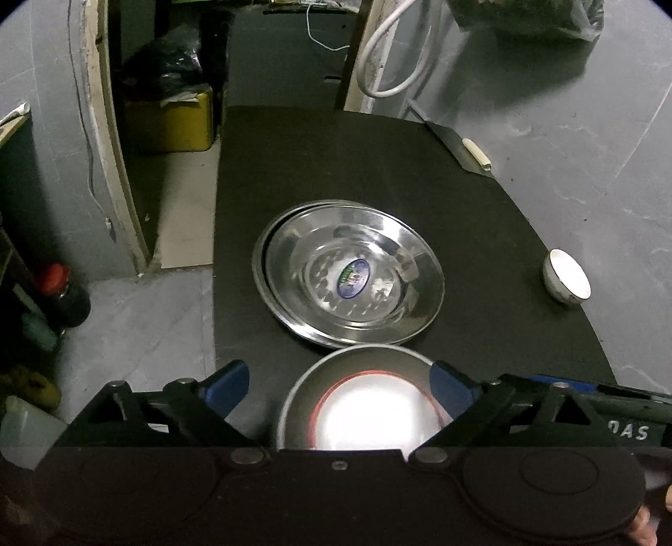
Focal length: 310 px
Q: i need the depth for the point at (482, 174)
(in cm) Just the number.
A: 51.1
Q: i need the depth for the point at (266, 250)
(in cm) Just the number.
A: 26.2
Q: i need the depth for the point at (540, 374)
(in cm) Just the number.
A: 28.3
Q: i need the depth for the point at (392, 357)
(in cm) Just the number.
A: 20.1
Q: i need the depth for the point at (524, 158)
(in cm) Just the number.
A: 44.5
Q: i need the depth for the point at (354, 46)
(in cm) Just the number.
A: 69.9
